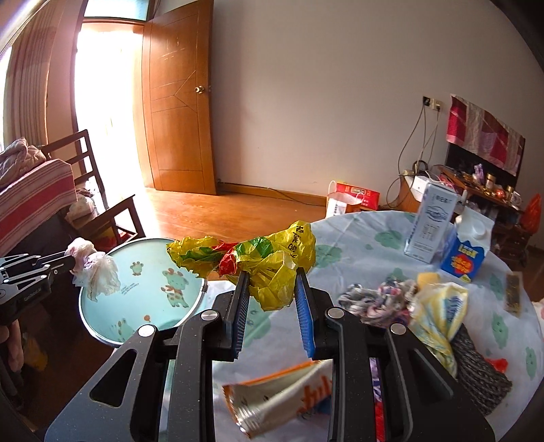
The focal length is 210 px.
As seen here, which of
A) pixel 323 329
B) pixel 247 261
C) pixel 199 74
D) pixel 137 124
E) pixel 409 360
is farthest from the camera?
pixel 137 124

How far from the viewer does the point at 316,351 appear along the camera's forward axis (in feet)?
0.204

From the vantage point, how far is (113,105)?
7.034ft

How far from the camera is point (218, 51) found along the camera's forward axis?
4.280 ft

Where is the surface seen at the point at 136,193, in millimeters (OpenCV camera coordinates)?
(-1542, -345, 2076)

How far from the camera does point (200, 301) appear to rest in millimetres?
244

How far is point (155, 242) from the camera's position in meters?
0.351

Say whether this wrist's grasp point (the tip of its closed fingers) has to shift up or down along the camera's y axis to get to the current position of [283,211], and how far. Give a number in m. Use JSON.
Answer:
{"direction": "up", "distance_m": 0.127}

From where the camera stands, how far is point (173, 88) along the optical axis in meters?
1.439

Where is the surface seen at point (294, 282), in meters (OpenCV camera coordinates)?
(0.014, 0.032, 0.109)

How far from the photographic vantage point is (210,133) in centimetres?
161.9

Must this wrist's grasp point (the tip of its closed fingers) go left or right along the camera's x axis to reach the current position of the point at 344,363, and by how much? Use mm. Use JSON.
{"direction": "right", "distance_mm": 21}

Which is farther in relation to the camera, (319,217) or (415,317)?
(319,217)

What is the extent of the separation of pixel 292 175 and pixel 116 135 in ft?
9.218

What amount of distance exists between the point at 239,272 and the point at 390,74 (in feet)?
5.646

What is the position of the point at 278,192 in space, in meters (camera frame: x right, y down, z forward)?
(0.083, -0.264, 1.837)

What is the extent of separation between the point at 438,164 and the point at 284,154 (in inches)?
51.74

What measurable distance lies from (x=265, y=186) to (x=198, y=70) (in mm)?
1208

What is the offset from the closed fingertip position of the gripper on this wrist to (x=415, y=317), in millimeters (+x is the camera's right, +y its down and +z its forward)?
(136, 52, 17)

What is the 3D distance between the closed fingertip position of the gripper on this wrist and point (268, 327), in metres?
0.103

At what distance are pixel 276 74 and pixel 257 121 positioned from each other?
42.5 centimetres

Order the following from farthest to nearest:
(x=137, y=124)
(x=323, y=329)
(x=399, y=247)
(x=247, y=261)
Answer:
(x=137, y=124), (x=399, y=247), (x=247, y=261), (x=323, y=329)

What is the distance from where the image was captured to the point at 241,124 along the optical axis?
1.622m

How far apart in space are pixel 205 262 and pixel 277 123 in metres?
1.634

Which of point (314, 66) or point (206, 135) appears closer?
point (314, 66)

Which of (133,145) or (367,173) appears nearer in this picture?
(367,173)

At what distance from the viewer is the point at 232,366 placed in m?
0.160
